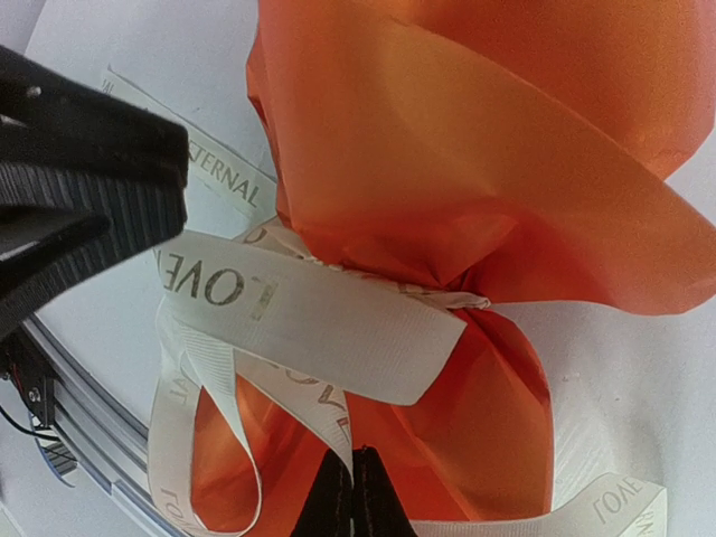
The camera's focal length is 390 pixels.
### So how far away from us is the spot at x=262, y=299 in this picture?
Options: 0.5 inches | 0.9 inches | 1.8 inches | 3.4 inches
3.4 inches

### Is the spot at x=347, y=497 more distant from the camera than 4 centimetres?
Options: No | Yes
Yes

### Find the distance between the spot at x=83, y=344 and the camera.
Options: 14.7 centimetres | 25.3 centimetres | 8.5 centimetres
25.3 centimetres

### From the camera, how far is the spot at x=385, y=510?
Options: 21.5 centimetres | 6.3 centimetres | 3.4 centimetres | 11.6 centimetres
6.3 centimetres

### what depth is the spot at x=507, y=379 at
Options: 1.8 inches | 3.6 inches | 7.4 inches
3.6 inches

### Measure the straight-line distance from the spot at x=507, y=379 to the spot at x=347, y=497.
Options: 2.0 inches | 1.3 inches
2.0 inches

